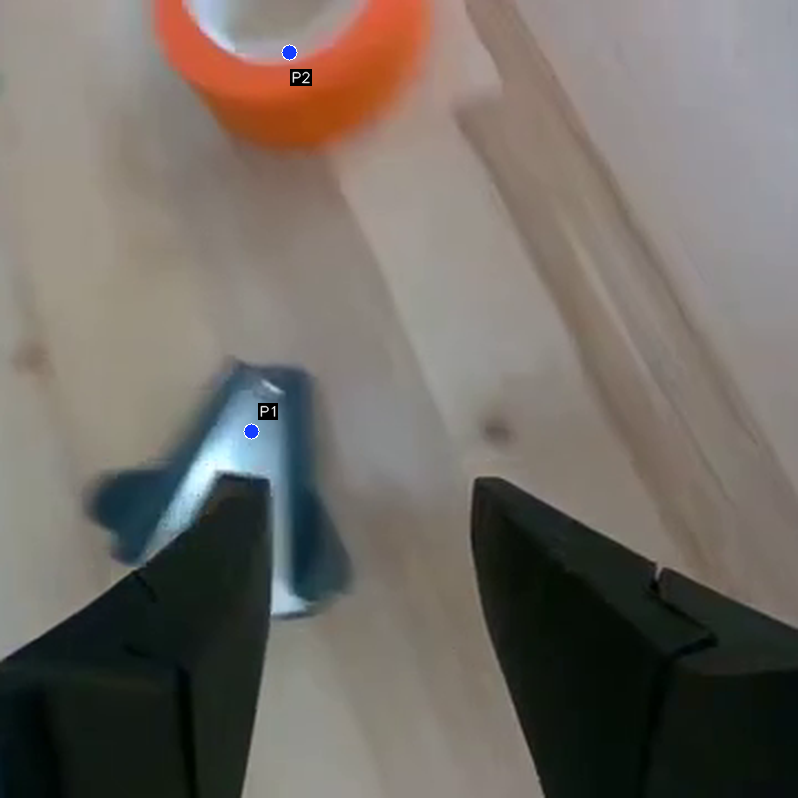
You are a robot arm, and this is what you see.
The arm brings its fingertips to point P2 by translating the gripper 17 mm left, 71 mm up and 76 mm forward.
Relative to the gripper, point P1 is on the left.
